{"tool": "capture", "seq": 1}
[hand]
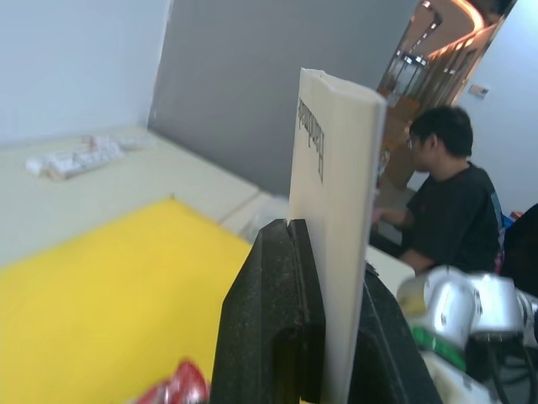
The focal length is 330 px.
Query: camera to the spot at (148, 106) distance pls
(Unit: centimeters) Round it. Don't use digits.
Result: Ninety-two centimetres
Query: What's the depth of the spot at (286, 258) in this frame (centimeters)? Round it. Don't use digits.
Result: Seven centimetres
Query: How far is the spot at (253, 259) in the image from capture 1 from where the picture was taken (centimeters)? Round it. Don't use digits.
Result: Seven centimetres
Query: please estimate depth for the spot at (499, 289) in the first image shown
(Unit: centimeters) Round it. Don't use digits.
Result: Thirty-two centimetres
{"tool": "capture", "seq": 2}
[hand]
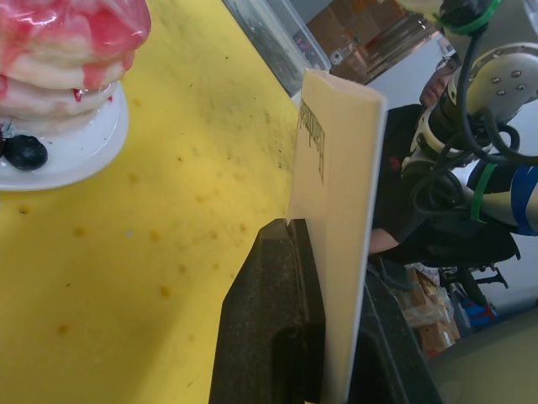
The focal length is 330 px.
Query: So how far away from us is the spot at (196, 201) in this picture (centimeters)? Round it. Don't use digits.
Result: Nineteen centimetres
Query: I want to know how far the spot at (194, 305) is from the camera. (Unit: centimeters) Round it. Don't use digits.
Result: Sixteen centimetres
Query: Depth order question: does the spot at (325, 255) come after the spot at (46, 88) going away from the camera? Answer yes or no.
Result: No
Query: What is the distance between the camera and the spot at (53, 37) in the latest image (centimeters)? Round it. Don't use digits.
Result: Nine centimetres
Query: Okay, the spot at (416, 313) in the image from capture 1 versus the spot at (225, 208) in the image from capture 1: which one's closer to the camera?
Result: The spot at (416, 313) in the image from capture 1
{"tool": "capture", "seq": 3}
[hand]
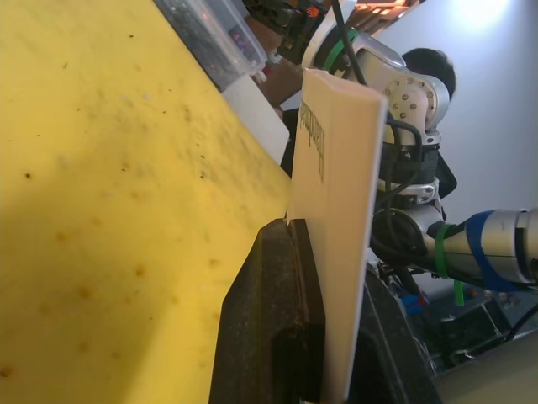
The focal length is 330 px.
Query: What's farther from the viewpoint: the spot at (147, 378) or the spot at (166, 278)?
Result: The spot at (166, 278)
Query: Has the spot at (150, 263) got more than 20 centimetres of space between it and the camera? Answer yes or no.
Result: No
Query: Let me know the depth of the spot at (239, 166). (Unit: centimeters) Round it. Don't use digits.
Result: Twenty-nine centimetres
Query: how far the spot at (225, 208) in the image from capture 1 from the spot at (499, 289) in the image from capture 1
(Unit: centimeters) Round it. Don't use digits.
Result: Forty-five centimetres
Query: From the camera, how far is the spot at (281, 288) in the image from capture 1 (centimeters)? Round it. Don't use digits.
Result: Six centimetres
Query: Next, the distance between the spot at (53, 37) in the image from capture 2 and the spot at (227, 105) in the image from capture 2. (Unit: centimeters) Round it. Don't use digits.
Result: Twenty centimetres
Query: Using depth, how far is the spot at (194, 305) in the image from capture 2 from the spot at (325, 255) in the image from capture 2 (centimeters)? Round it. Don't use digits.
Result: Eleven centimetres
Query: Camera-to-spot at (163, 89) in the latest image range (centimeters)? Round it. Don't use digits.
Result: Twenty-five centimetres
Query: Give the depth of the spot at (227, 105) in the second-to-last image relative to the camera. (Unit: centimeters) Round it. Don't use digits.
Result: Twenty-eight centimetres
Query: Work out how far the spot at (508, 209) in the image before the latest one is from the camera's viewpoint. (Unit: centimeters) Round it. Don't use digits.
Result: Twenty-nine centimetres
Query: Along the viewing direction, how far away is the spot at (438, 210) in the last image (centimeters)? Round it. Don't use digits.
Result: Thirty-seven centimetres
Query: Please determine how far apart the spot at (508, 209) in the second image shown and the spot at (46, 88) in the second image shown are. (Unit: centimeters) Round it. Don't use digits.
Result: Thirty-four centimetres
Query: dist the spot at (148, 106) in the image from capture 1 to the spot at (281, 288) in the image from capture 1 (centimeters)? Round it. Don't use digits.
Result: Ninety-seven centimetres
